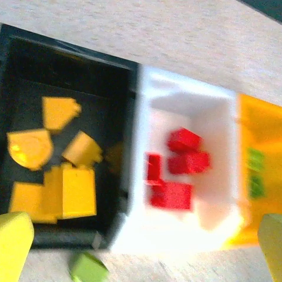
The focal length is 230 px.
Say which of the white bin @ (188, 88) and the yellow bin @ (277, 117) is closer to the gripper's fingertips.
closer: the white bin
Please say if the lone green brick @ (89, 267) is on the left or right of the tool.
left
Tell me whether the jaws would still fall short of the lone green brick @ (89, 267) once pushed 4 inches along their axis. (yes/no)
No
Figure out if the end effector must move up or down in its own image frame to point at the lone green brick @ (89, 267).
Down, toward the lone green brick @ (89, 267).
